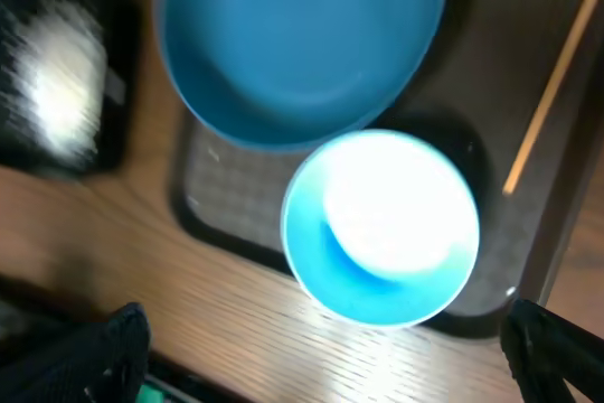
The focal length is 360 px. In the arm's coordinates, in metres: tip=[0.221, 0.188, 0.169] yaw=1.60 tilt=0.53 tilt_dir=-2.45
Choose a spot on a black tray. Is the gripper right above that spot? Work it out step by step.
Black tray: at (465, 105)
Where the gripper would land: (403, 245)
Gap right in the picture ≈ 0.041 m
Gap up in the picture ≈ 0.096 m
Picture right, in the arm's axes = (cos(yaw), sin(yaw)) = (cos(1.60), sin(1.60)) = (-0.029, 1.000)
Picture up, in the arm's axes = (-sin(yaw), cos(yaw)) = (-1.000, -0.029)
Move = gap right · picture right + gap up · picture up = 0.041 · (-0.029, 1.000) + 0.096 · (-1.000, -0.029) = (-0.097, 0.038) m
New position = tip + move = (0.221, 0.188) + (-0.097, 0.038) = (0.124, 0.226) m
Length of the move = √((-0.097)² + 0.038²) = 0.104 m
Lined up (within 0.02 m)? 0.104 ≥ 0.02, so no
